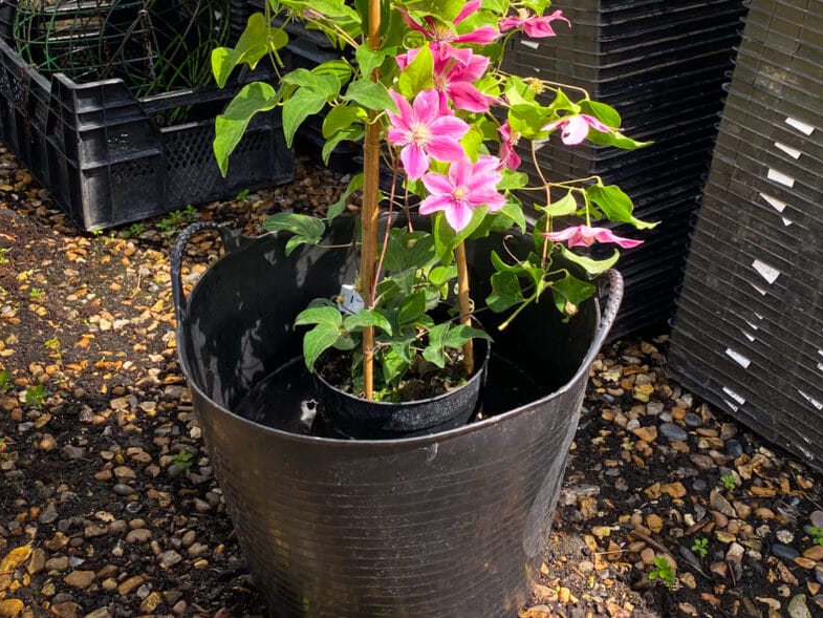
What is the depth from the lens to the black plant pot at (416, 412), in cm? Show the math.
Edge pixels: (315, 399), (483, 383)
Actual size parallel to the image plane: about 29.0 cm
Size in pixels = sqrt((483 - 315)^2 + (399 - 383)^2) = 169 px
Focal length: about 1070 px
Distance = focal length * actual size / size in pixels = 1070 * 29.0 / 169 = 183.6 cm
